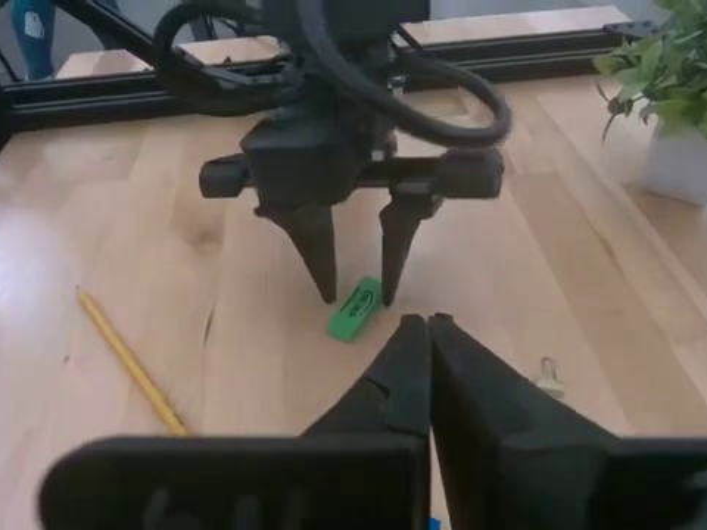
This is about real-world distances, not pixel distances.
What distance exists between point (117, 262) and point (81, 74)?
1.088ft

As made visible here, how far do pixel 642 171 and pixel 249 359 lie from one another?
1.105 ft

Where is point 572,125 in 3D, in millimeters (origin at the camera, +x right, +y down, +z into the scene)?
(213, -135, 448)

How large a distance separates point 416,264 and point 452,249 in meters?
0.031

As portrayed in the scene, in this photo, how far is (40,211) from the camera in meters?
0.422

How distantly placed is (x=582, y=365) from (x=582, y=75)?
0.376 metres

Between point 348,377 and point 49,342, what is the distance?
201 mm

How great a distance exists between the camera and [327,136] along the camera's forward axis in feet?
0.705

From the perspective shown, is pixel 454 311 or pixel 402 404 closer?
pixel 402 404

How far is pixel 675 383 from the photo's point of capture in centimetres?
26.5

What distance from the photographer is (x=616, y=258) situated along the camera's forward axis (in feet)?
1.090

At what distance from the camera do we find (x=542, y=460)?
0.050m

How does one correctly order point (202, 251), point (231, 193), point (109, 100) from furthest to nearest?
point (109, 100) > point (202, 251) > point (231, 193)

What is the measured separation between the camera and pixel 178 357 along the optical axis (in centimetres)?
30.9

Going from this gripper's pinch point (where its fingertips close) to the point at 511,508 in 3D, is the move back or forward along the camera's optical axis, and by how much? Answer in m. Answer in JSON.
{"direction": "back", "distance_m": 0.051}

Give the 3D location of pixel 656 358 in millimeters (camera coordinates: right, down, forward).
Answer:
(184, 57, 277)

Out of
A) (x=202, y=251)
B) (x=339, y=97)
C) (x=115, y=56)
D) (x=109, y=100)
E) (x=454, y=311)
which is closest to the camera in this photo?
(x=339, y=97)

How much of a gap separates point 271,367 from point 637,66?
33.4 centimetres

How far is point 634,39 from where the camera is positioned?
51.8cm

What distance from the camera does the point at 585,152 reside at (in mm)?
420

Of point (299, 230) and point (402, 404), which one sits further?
point (299, 230)

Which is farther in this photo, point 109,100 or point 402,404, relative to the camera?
point 109,100

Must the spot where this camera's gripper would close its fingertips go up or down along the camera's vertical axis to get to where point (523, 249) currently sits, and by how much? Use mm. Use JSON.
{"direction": "up", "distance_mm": 29}

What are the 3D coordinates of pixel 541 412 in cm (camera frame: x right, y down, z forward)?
(2.5, 2.0, 6.3)

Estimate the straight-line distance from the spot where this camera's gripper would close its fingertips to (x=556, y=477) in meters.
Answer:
0.062

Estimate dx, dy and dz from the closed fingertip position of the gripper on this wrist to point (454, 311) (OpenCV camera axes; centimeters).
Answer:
(4.9, 1.3, 20.6)

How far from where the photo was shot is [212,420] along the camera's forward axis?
27.8 cm
